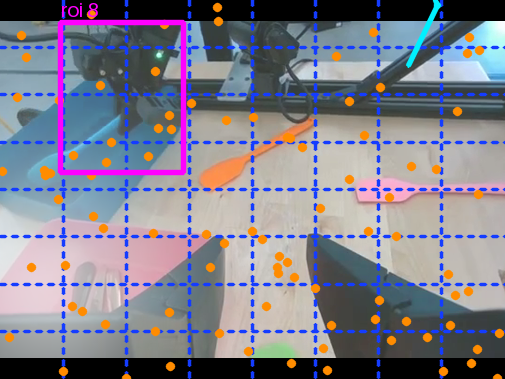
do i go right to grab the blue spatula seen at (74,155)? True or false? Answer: false
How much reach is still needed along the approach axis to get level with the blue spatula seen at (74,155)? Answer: approximately 13.3 inches
